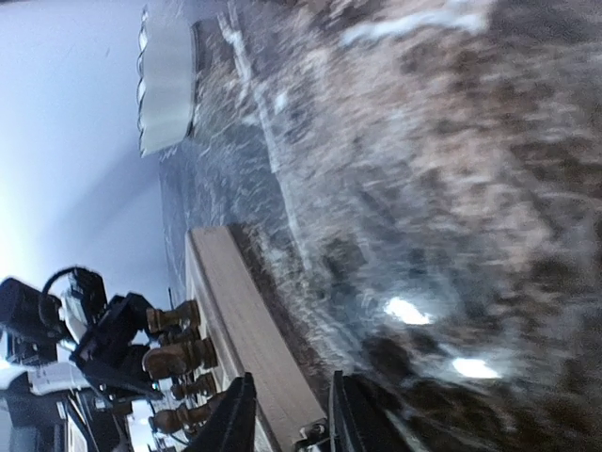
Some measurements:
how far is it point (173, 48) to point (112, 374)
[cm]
Approximately 29.2 centimetres.

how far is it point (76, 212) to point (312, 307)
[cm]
Approximately 71.1 centimetres.

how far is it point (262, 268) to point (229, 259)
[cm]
Approximately 2.8 centimetres.

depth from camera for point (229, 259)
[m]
About 0.166 metres from the camera.

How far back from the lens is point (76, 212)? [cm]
Depth: 61.6 centimetres.

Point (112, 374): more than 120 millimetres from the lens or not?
Yep

